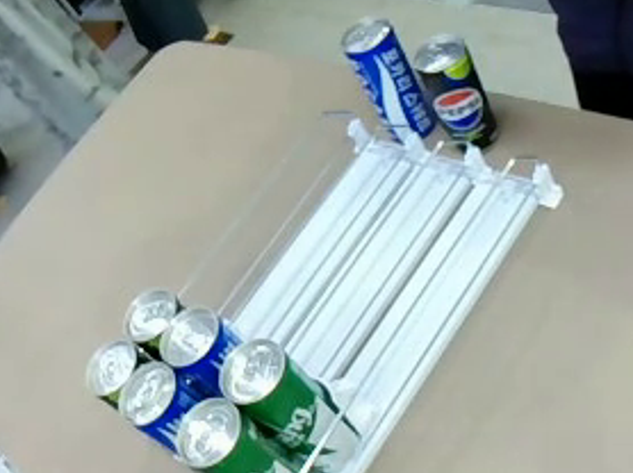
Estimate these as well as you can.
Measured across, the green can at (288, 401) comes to 1.9 in.
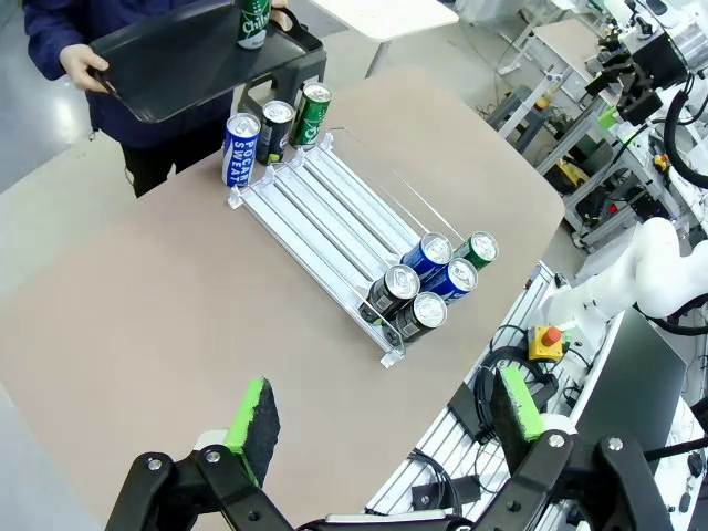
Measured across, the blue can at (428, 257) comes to 2.6 in.
